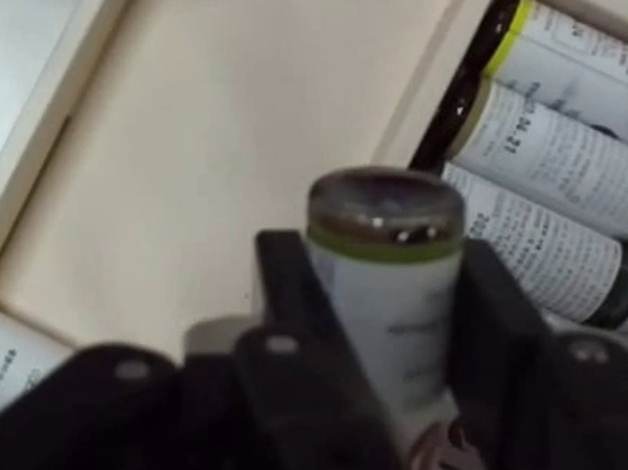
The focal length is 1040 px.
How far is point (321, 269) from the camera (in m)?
0.164
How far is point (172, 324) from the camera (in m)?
0.287
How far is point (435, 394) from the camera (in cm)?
16.8
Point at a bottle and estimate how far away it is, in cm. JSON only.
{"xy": [503, 138], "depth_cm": 26.7}
